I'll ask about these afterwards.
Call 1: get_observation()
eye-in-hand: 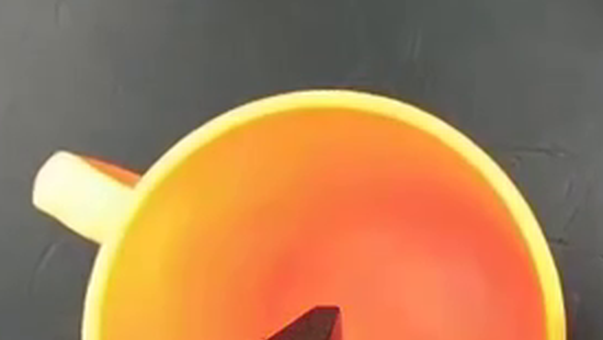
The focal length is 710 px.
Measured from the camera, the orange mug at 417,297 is 19.3 centimeters away.
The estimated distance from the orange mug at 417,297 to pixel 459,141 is 8.8 centimeters.
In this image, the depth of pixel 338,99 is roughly 12.5 centimeters.
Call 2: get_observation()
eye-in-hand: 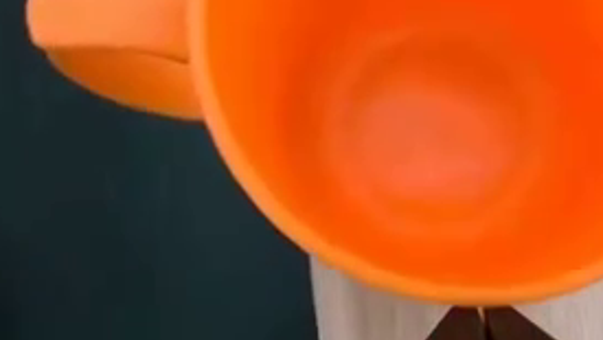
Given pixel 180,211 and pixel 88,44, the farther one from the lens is pixel 180,211.
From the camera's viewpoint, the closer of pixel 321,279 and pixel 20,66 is pixel 321,279.
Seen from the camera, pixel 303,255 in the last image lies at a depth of 23.2 centimeters.
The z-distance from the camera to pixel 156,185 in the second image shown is 24.1 centimeters.
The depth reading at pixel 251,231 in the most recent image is 23.5 centimeters.
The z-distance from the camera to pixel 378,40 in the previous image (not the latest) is 22.5 centimeters.
